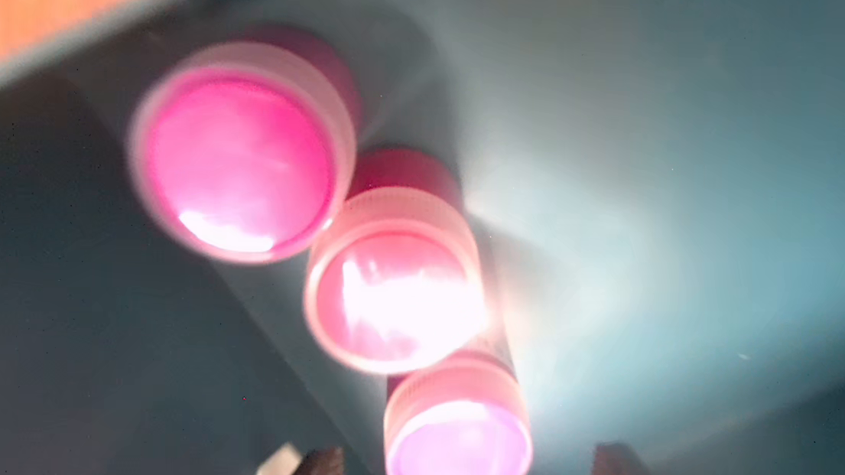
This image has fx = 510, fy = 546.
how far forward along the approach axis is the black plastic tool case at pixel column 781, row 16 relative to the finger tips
About 2.6 inches, forward only.
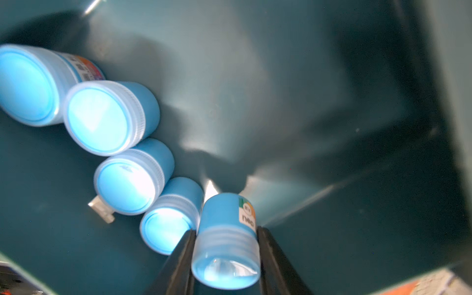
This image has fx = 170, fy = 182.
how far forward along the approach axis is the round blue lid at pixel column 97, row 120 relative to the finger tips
About 1.0 inches, forward only.
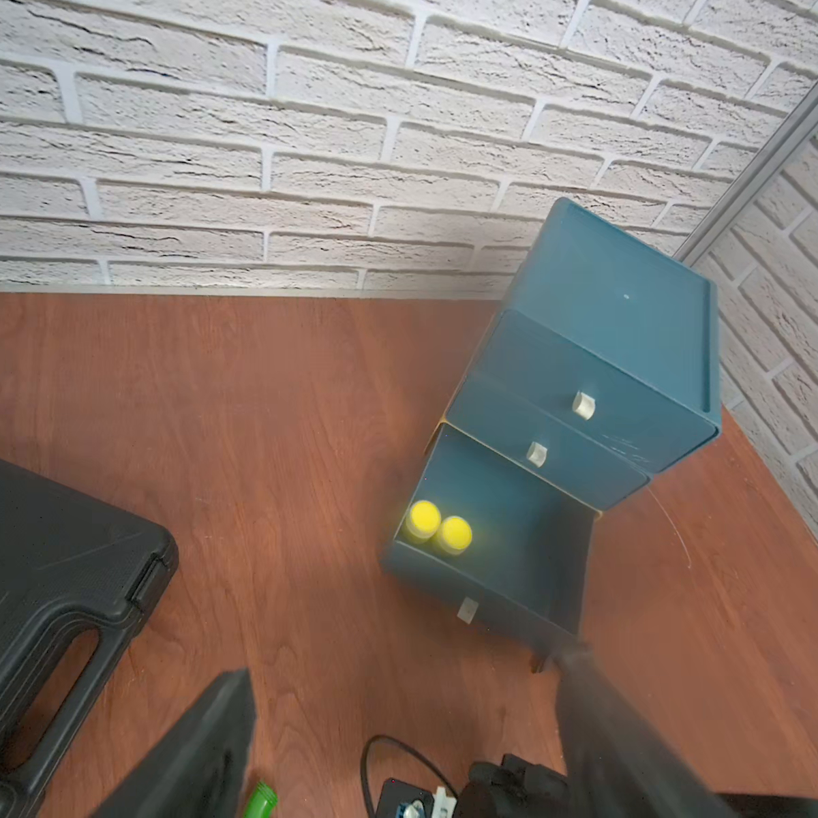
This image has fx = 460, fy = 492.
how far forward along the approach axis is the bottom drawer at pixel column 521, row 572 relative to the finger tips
About 11.8 inches, forward only.
